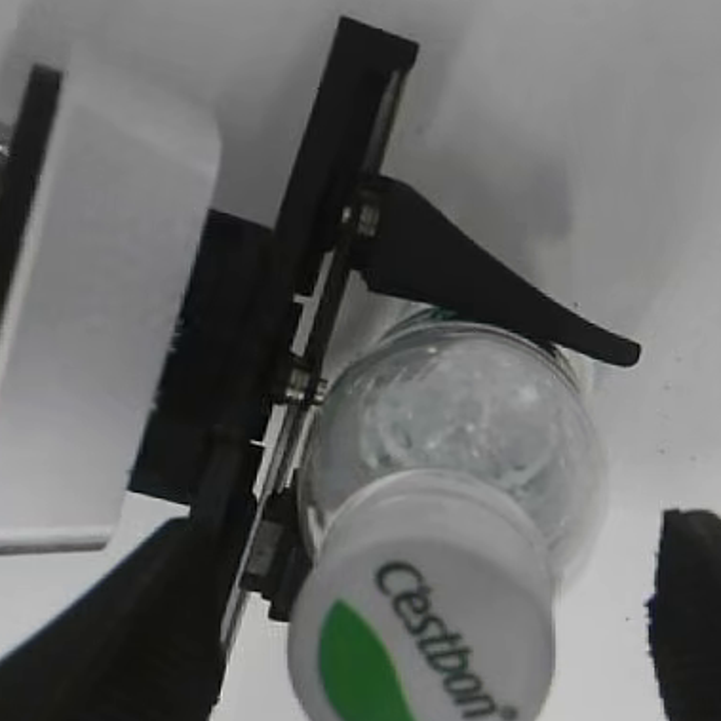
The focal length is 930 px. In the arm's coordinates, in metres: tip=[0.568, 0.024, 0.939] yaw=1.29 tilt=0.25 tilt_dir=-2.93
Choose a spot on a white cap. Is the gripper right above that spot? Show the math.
White cap: pixel (419, 657)
Going straight down, the gripper lands at: (438, 585)
Gap right in the image: about -0.001 m
Gap up in the image: about -0.003 m
Image right, in the arm's axes = (cos(yaw), sin(yaw)) = (cos(1.29), sin(1.29)) = (0.277, 0.961)
Image up, in the arm's axes = (-sin(yaw), cos(yaw)) = (-0.961, 0.277)
Move = gap right * image right + gap up * image up = -0.001 * (0.277, 0.961) + (-0.003) * (-0.961, 0.277) = (0.003, -0.002) m
Goal = tip + move = (0.568, 0.024) + (0.003, -0.002) = (0.571, 0.022) m
Distance to move = sqrt(0.003^2 + (-0.002)^2) = 0.004 m
Lined up (within 0.02 m)? 0.004 < 0.02, so yes
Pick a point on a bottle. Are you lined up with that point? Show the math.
Bottle: pixel (428, 581)
Going straight down, the gripper lands at: (438, 585)
Gap right in the image: about 0.001 m
Gap up in the image: about 0.005 m
Image right, in the arm's axes = (cos(yaw), sin(yaw)) = (cos(1.29), sin(1.29)) = (0.277, 0.961)
Image up, in the arm's axes = (-sin(yaw), cos(yaw)) = (-0.961, 0.277)
Move = gap right * image right + gap up * image up = 0.001 * (0.277, 0.961) + 0.005 * (-0.961, 0.277) = (-0.005, 0.002) m
Goal = tip + move = (0.568, 0.024) + (-0.005, 0.002) = (0.563, 0.026) m
Distance to move = sqrt((-0.005)^2 + 0.002^2) = 0.005 m
Lined up (within 0.02 m)? 0.005 < 0.02, so yes
